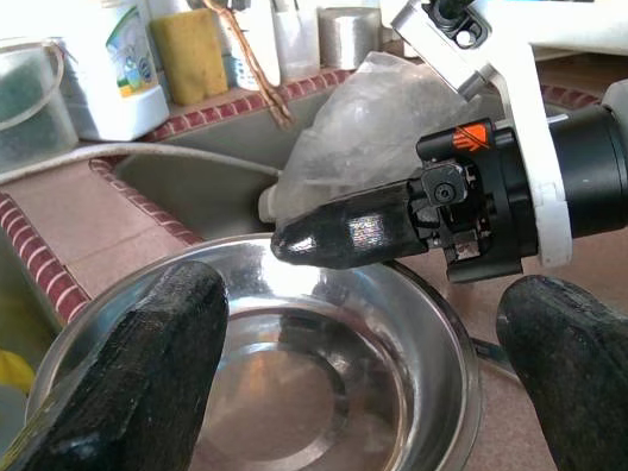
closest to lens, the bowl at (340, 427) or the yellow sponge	the bowl
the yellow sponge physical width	2.6 inches
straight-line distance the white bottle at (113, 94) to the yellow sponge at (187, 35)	5.4 inches
